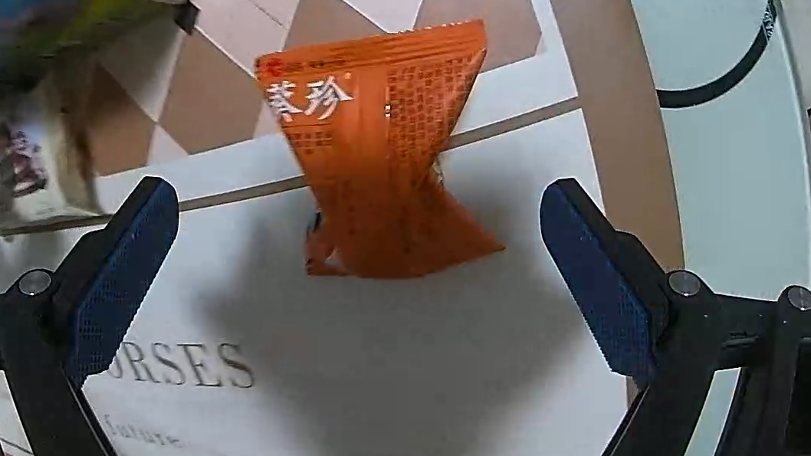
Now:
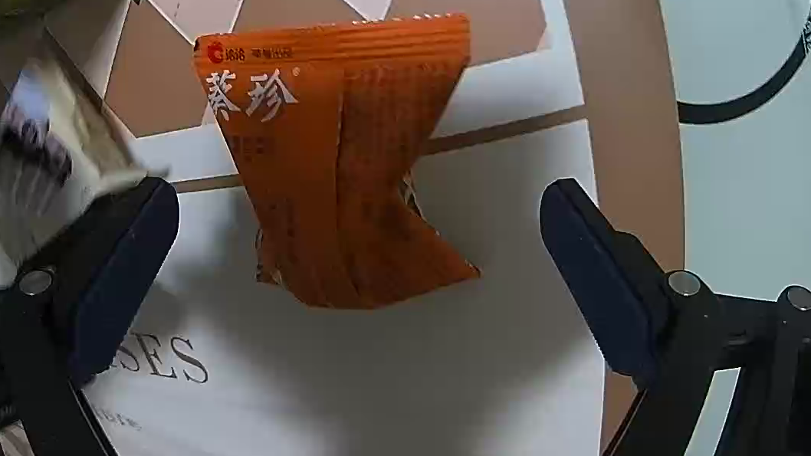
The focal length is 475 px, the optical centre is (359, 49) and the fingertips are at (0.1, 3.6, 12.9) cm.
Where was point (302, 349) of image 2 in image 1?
[342, 344]
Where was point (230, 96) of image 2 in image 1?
[291, 101]
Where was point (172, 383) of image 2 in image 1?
[218, 392]
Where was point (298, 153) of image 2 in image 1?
[352, 141]
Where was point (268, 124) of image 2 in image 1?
[326, 120]
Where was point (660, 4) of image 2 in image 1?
[635, 13]
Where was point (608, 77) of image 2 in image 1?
[596, 73]
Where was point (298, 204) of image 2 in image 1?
[355, 184]
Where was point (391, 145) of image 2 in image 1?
[431, 126]
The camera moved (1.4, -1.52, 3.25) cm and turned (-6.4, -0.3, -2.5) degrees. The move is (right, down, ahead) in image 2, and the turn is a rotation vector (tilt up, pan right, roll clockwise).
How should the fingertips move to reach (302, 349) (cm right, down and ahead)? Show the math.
Match in image 1: (342, 344)
Lens distortion: too large to triangulate
Estimated depth ≈ 17.2 cm
Right of the camera ≈ -2.4 cm
Down from the camera ≈ 12.8 cm
Offset = (right, down, depth) - fingertips = (-2.4, 12.8, 17.2) - (0.1, 3.6, 12.9) = (-2.5, 9.2, 4.3) cm
Between the fingers? no
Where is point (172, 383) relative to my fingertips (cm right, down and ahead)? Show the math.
Match in image 1: (218, 392)
Lens distortion: too large to triangulate
Estimated depth ≈ 19.2 cm
Right of the camera ≈ -9.9 cm
Down from the camera ≈ 17.8 cm
Offset = (right, down, depth) - fingertips = (-9.9, 17.8, 19.2) - (0.1, 3.6, 12.9) = (-10.0, 14.2, 6.3) cm
Between the fingers? no
